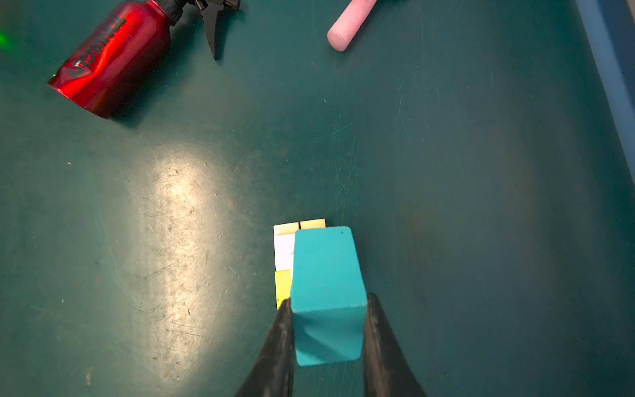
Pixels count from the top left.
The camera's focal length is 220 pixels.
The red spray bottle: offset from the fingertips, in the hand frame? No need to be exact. The fingertips need to go 20 centimeters left, 8 centimeters up and 17 centimeters forward.
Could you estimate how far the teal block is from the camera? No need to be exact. Around 8 centimeters.
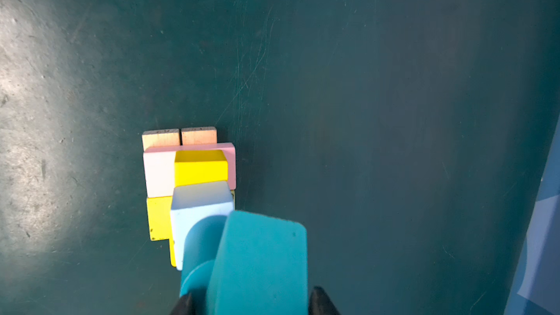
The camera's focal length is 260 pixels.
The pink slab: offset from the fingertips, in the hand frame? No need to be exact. The fingertips need to go 5 centimeters left, 1 centimeter up and 9 centimeters forward.
